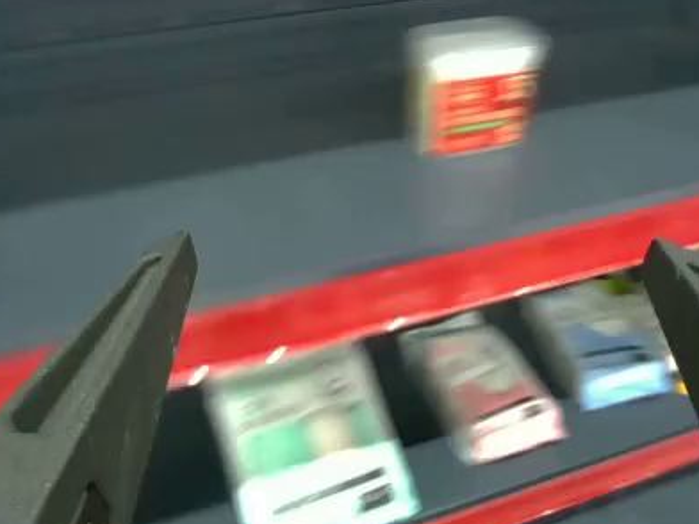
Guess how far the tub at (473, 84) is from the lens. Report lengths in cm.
Close to 42.4 centimeters.
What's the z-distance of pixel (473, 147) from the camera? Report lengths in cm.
45.6 centimeters.
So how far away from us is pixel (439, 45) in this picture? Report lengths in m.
0.422 meters from the camera.
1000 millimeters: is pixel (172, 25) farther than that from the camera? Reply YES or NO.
NO
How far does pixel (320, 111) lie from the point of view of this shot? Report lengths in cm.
That's 54.9 centimeters.
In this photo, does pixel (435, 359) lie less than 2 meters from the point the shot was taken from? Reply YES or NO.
YES
